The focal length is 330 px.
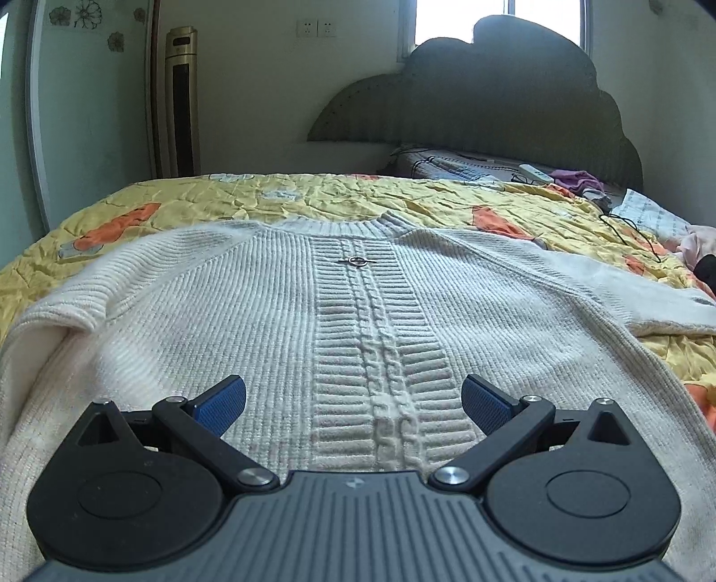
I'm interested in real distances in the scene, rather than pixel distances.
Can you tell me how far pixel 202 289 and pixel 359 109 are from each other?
52.38 inches

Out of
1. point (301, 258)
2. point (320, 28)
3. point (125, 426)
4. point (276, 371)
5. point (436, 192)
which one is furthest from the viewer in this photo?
point (320, 28)

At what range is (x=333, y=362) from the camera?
0.701 feet

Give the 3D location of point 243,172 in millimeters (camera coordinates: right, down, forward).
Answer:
(-501, -568, 1387)

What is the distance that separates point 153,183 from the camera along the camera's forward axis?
0.652 m

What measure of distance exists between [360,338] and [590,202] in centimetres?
78.3

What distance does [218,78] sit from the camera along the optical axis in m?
1.150

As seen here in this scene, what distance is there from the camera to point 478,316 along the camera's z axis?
0.268 meters

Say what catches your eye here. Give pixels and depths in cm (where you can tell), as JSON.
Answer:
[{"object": "small metal ring", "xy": [356, 261]}, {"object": "cream knitted sweater", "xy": [349, 304], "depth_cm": 27.1}, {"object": "white remote", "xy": [534, 174], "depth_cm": 106.8}, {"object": "yellow quilt", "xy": [313, 197], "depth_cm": 55.2}, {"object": "dark headboard", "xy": [492, 98], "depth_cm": 129.7}, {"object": "tower fan", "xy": [181, 103], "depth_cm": 102.6}]

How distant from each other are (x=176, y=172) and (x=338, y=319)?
50.54 inches

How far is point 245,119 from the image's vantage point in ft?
4.164

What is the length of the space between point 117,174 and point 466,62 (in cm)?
158.2

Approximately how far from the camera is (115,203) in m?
0.520

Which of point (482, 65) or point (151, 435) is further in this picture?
point (482, 65)

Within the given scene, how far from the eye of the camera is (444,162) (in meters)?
1.037

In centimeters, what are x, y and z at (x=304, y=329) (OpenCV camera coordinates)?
(-3.6, 2.3, 24.1)

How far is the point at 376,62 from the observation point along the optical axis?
3.992 feet

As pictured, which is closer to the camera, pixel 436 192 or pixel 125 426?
pixel 125 426
